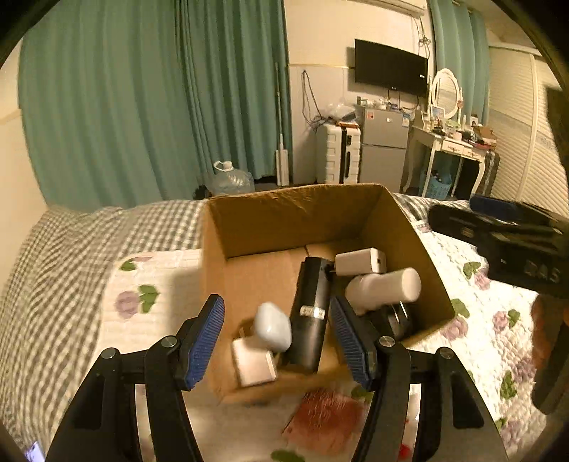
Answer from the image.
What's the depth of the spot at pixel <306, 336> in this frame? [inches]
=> 8.7 in
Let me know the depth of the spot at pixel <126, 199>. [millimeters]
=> 1016 mm
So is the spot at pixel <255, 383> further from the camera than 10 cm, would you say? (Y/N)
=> Y
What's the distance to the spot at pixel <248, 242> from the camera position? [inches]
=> 10.9 in
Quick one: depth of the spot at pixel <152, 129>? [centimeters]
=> 114.0 cm
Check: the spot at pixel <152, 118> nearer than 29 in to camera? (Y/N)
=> N
